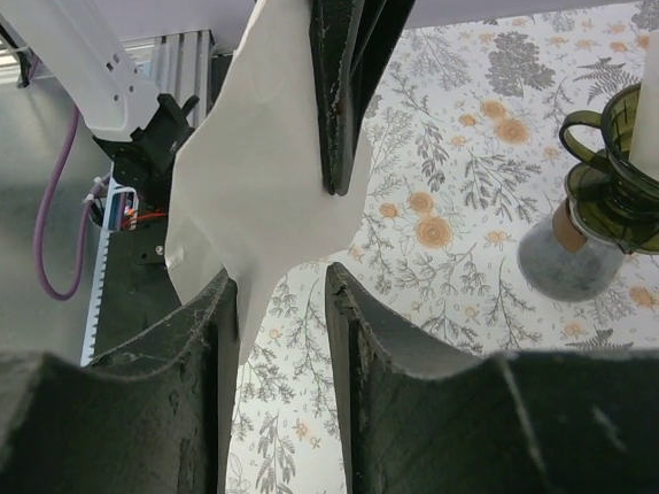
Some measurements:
How far in front of the tool tip does the olive-green dripper at pixel (614,198) sit along the approach axis, ignoring sideways offset?
The olive-green dripper at pixel (614,198): 5.9 in.
Give the lateral move that would center the gripper on the olive-green dripper at pixel (614,198).
My estimate is 10.2 in right.
